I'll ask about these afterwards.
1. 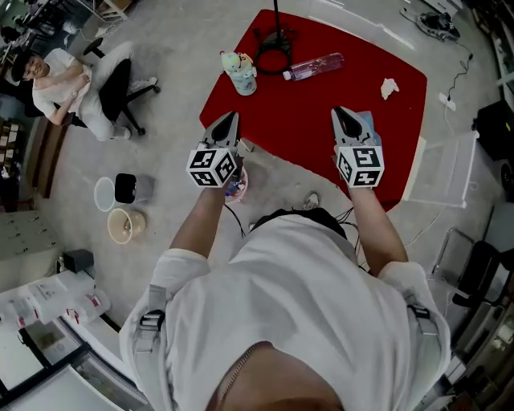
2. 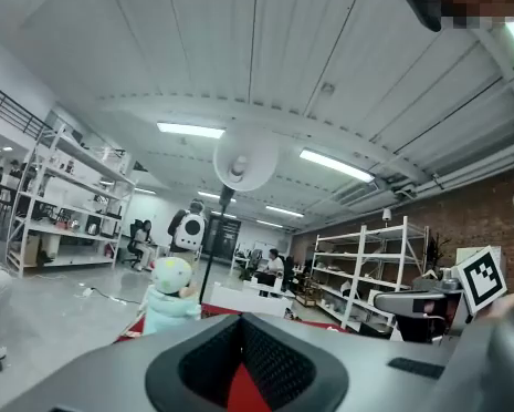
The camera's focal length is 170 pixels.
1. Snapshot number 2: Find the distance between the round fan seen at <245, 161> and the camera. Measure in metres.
approx. 0.41 metres
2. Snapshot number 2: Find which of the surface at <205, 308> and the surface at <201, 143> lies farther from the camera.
the surface at <201, 143>
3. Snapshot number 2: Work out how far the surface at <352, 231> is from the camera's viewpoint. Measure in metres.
approx. 4.22 metres
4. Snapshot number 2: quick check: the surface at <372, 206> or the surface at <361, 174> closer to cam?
the surface at <361, 174>
